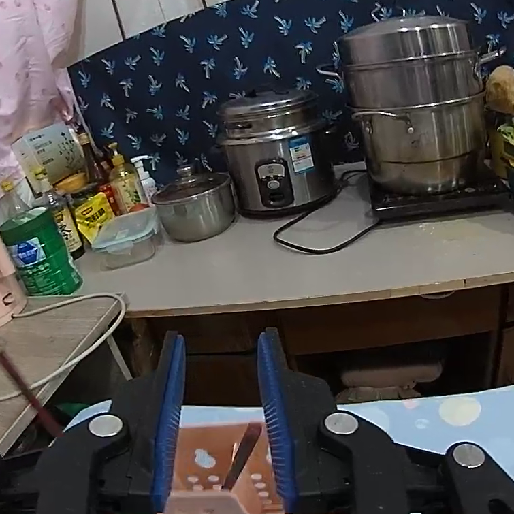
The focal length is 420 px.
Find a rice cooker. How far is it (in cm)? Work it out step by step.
Location: (276, 144)
Endpoints: (227, 159), (329, 143)
Apparent size = sqrt((329 - 227)^2 + (159 - 143)^2) = 103 px
Real size: about 23.0 cm
Depth = focal length * real size / apparent size = 420 * 23.0 / 103 = 93.8 cm
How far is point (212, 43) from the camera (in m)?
1.056
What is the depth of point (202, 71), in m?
1.105
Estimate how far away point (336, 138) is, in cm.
109.7
